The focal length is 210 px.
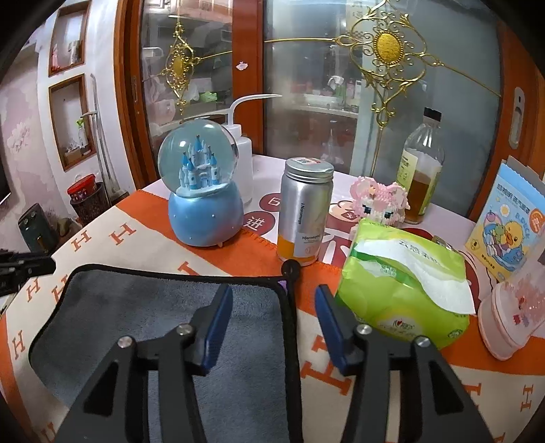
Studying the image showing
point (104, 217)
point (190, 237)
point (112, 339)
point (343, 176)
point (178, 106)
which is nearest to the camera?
point (112, 339)

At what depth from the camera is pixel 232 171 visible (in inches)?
9.29

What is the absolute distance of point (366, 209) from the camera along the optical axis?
0.255 m

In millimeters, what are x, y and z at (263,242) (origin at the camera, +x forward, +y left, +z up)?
(273, 12, -27)

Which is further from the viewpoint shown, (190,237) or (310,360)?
(190,237)

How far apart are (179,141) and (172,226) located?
0.108 m

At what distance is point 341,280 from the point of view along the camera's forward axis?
6.14 inches

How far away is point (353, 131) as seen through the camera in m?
0.456

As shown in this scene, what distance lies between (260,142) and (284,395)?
568 mm

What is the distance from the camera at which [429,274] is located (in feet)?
0.442

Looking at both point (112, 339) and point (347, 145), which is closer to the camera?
point (112, 339)

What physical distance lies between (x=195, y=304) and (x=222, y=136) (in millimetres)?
182

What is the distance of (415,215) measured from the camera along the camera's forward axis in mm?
296

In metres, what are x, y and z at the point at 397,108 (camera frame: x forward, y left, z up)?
(0.361, -0.280, 0.261)

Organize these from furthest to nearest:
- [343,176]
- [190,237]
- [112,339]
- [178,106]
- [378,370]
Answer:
[178,106], [343,176], [190,237], [112,339], [378,370]

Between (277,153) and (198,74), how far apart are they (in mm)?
422

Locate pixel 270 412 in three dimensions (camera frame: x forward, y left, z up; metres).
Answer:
(0.099, 0.001, -0.131)

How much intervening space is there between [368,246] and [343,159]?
40.2cm

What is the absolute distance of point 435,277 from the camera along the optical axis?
0.131m

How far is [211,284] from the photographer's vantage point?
203mm

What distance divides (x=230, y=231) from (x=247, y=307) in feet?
0.349

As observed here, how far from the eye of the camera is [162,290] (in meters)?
0.193

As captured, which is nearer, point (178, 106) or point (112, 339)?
point (112, 339)
